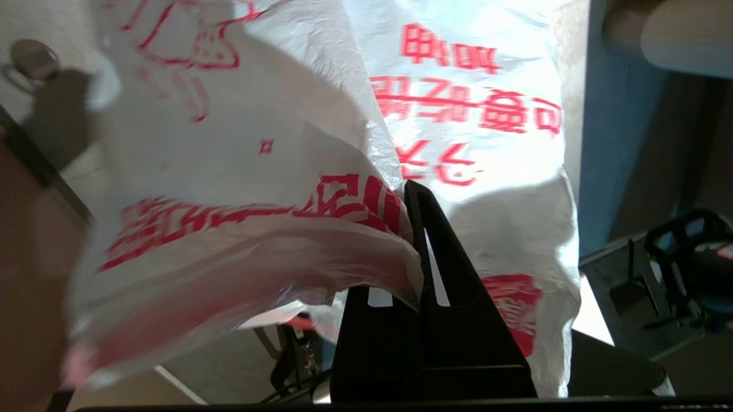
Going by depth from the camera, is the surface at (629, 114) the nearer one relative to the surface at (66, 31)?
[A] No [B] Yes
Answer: A
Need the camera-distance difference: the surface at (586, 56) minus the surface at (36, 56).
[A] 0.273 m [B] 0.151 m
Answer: A
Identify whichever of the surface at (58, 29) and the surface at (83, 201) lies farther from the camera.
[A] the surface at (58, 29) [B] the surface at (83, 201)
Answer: B
